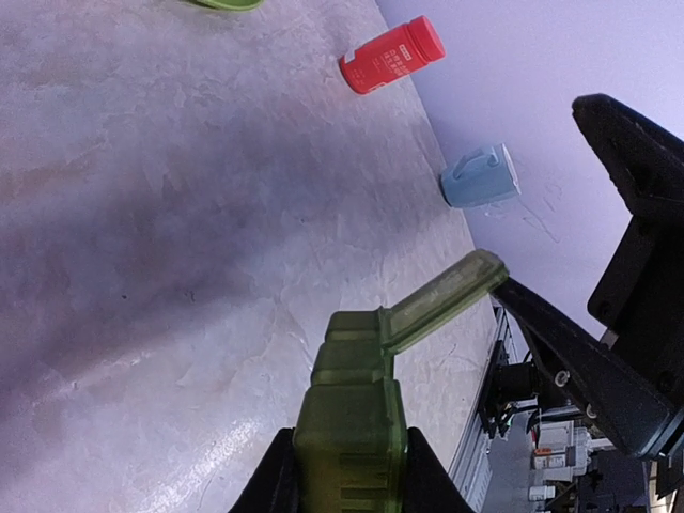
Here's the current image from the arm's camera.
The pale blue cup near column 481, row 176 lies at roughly 50.9 centimeters from the camera.
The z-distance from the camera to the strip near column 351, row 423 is 7.5 centimeters.
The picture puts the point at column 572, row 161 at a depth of 58.3 centimeters.
